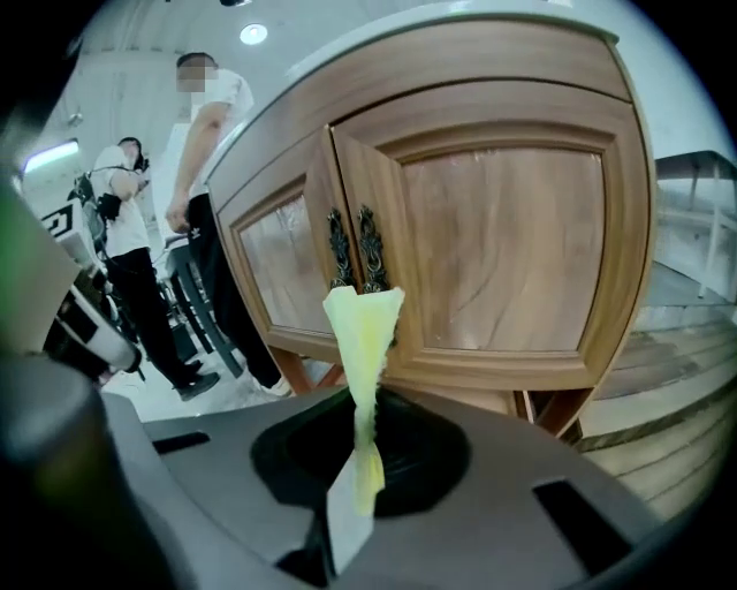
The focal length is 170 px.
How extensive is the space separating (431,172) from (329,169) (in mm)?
88

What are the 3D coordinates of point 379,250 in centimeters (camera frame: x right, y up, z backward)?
(1.0, 4.0, -14.7)

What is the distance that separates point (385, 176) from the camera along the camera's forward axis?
4.73 inches

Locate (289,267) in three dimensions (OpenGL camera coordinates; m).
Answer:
(-0.104, 0.039, -0.220)

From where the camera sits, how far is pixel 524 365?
131mm

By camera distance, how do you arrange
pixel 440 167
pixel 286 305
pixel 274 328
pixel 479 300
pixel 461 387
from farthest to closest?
pixel 274 328, pixel 286 305, pixel 461 387, pixel 479 300, pixel 440 167

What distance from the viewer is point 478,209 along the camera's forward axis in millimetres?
104

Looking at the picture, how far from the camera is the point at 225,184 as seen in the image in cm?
20.2

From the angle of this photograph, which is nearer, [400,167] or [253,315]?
[400,167]

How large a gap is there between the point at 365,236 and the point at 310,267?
88 mm

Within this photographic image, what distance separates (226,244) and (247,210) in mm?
114

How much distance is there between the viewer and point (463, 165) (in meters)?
0.095

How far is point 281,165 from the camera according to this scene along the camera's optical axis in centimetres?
15.1

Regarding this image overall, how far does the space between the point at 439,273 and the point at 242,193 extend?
0.275 meters

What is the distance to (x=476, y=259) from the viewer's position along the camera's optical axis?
12.0 centimetres

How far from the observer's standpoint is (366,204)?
136 millimetres

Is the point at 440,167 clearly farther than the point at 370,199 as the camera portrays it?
No

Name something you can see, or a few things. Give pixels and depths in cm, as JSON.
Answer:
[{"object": "handles", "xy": [372, 247], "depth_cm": 14.7}, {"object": "cabinet doors", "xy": [507, 248], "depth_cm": 10.6}, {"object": "cloth", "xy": [363, 335], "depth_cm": 7.4}]
